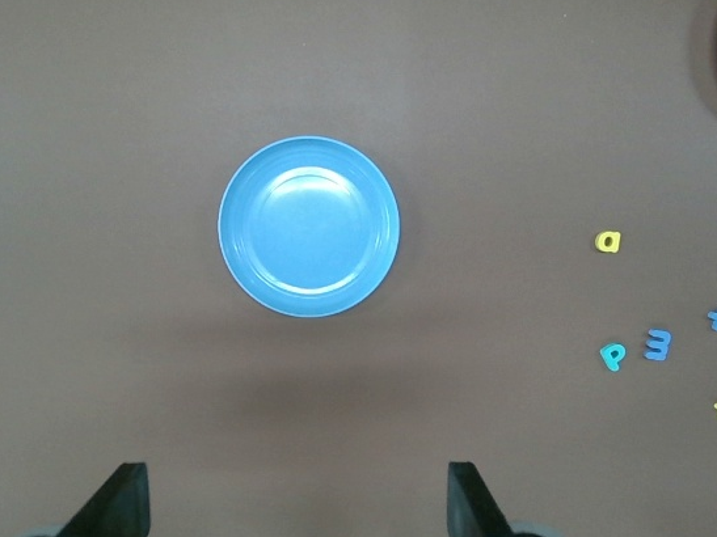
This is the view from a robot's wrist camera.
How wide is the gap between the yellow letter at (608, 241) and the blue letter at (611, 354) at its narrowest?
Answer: 4.4 in
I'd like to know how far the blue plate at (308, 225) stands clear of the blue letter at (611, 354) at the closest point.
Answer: 11.1 in
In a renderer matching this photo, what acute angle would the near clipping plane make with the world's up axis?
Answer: 81°
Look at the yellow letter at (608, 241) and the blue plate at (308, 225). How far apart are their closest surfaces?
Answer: 9.1 in
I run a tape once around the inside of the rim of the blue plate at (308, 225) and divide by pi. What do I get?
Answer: 7.2 in
